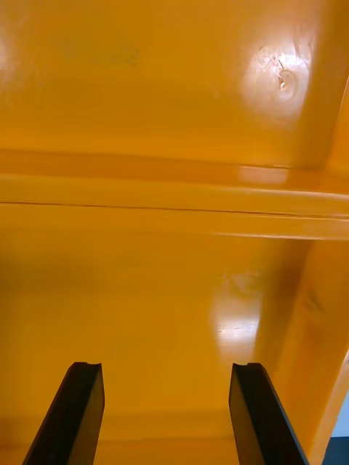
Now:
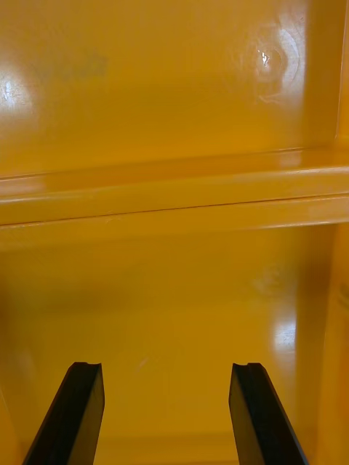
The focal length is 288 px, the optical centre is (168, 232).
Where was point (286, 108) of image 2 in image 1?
[287, 129]
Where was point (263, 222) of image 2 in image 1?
[264, 233]
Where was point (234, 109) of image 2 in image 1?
[242, 122]
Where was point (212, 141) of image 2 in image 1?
[218, 148]
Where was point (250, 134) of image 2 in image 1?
[252, 147]
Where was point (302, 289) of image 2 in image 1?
[274, 291]
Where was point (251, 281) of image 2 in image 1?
[232, 281]
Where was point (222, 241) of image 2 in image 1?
[212, 242]
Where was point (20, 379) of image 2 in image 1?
out of view
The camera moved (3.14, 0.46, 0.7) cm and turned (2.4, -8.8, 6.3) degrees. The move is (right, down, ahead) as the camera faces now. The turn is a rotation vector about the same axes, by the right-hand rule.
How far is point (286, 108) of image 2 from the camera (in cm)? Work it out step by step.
Match in image 1: (287, 129)
Lens distortion: small
With the camera's turn undone = (287, 129) rotated by (-2.4, 8.8, -6.3) degrees = (328, 119)
Parallax in x = 328 - 286 = 42 px
Pixels from centre = 328 - 168 = 160 px
Depth = (focal length * move right - pixels from centre * move ahead) / parallax = (288 * 3.14 - 160 * 0.7) / 42 = (904.32 - 112) / 42 = 792.32 / 42 = 18.9 cm
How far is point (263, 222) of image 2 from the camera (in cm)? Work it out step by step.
Match in image 1: (264, 233)
Lens distortion: small
With the camera's turn undone = (264, 233) rotated by (-2.4, 8.8, -6.3) degrees = (316, 232)
Parallax in x = 316 - 263 = 53 px
Pixels from centre = 316 - 168 = 148 px
Depth = (focal length * move right - pixels from centre * move ahead) / parallax = (288 * 3.14 - 148 * 0.7) / 53 = (904.32 - 103.6) / 53 = 800.72 / 53 = 15.1 cm
